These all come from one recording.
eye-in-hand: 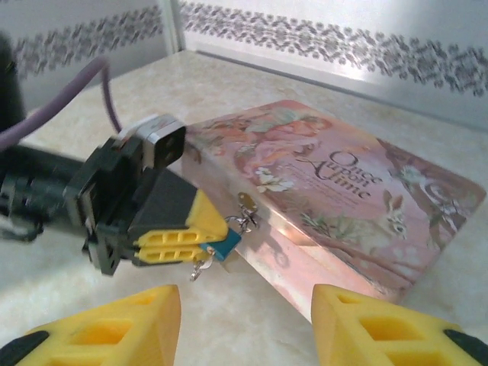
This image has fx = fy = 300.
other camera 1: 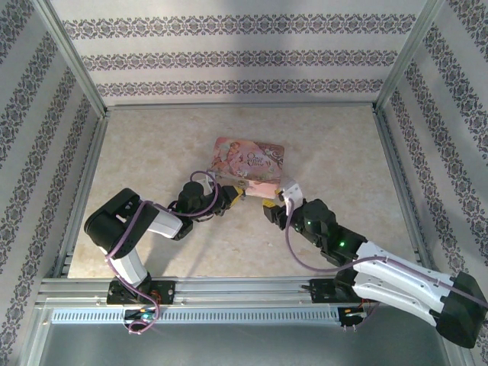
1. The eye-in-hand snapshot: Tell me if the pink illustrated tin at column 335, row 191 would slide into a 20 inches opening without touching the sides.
Yes.
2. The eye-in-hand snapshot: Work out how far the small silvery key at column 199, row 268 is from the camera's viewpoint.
9.3 inches.
